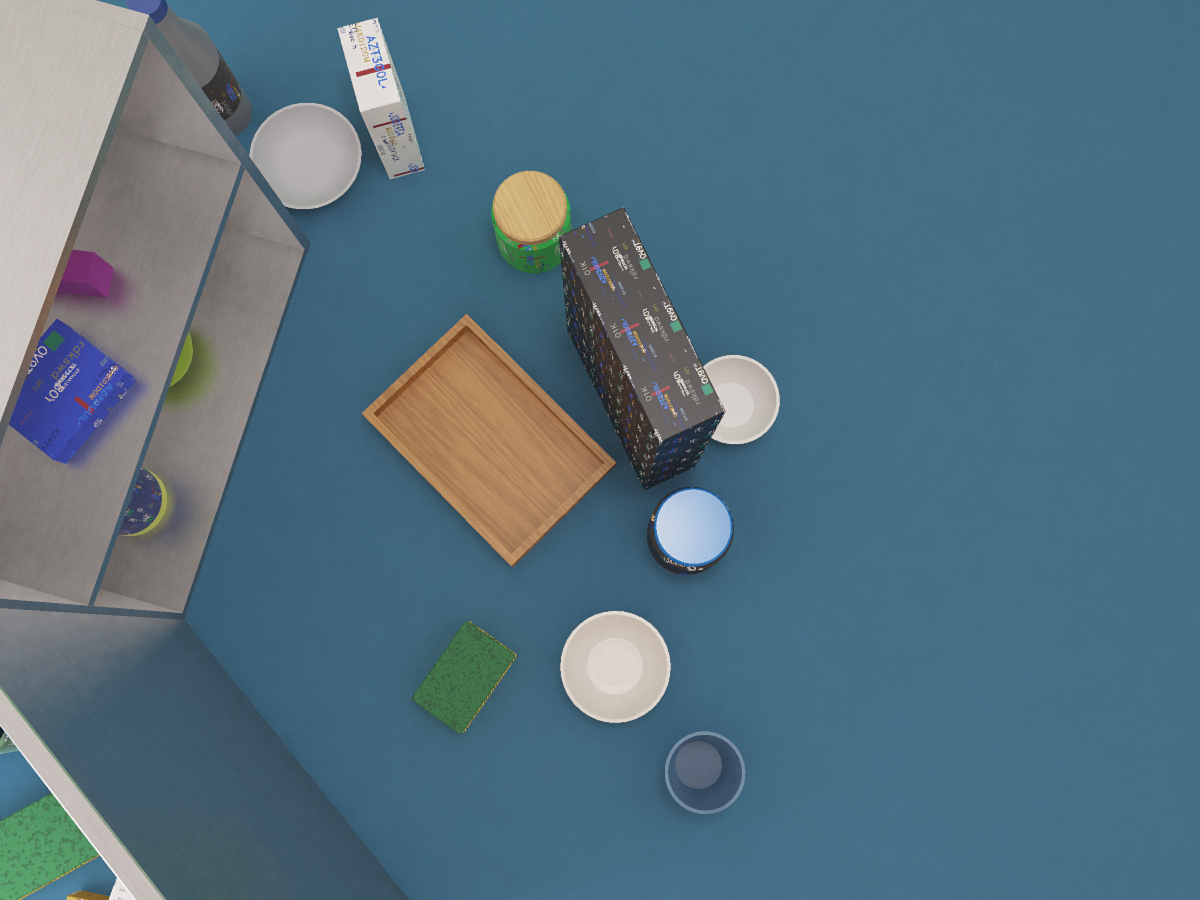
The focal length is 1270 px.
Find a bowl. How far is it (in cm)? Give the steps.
Pixel: (743, 398)
Opposite edges: (738, 355), (749, 441)
Size in pixels = √((749 - 738)² + (441 - 355)²) = 87 px
Actual size ≈ 8.5 cm
Depth = focal length × actual size / size in pixels = 1270 × 8.5 / 87 = 124.1 cm
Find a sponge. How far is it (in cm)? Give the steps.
Pixel: (464, 677)
Opposite edges: (436, 717), (492, 637)
Size in pixels = √((492 - 436)² + (717 - 637)²) = 98 px
Actual size ≈ 9.0 cm
Depth = focal length × actual size / size in pixels = 1270 × 9.0 / 98 = 116.6 cm
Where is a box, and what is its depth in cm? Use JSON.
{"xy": [636, 349], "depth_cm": 96.4}
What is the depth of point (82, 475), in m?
1.007
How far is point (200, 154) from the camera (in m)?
1.048
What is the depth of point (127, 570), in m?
1.224
